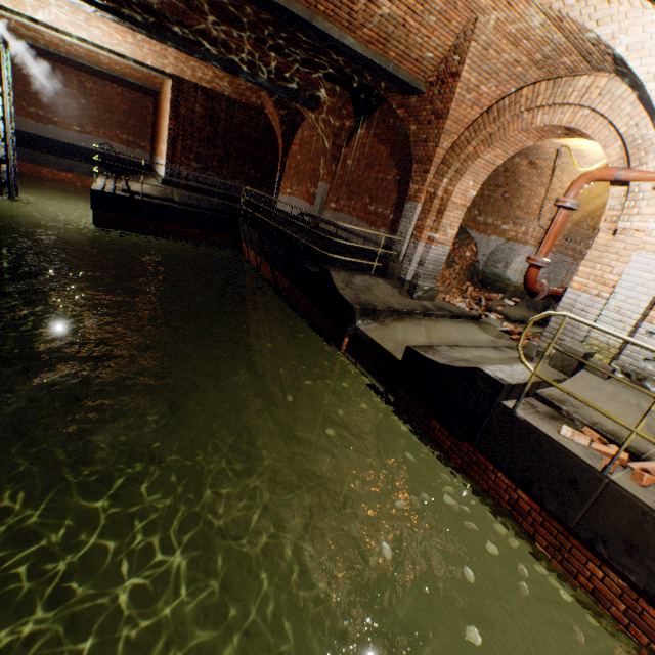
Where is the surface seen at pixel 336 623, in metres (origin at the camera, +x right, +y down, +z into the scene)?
(0.15, 5.09, 5.62)

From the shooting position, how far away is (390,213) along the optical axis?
30.5ft

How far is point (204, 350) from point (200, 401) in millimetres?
3082

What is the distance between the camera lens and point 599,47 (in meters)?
4.50

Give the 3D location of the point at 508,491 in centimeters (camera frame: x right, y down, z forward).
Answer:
(225, 205, 408)

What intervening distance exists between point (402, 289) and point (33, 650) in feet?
30.5

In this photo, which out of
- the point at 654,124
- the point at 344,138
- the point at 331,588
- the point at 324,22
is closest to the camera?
the point at 654,124

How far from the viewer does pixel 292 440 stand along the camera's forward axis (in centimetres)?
868

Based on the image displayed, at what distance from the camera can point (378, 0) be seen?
4.93 meters

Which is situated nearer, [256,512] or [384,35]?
[384,35]

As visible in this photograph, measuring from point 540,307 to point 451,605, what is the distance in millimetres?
10399

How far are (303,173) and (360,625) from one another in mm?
14384

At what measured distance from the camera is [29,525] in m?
6.25

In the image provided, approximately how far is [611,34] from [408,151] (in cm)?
503

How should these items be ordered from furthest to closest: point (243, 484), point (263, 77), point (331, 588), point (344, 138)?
point (344, 138) > point (263, 77) > point (243, 484) > point (331, 588)

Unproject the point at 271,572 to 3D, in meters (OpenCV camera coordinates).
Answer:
(-1.07, 4.72, 6.30)

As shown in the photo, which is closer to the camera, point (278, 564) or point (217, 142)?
point (278, 564)

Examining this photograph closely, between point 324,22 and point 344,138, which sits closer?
point 324,22

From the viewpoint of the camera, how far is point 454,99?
21.4 ft

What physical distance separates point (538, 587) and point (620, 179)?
568 centimetres

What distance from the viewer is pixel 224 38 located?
809cm

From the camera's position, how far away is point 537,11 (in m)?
4.41

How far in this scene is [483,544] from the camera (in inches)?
170
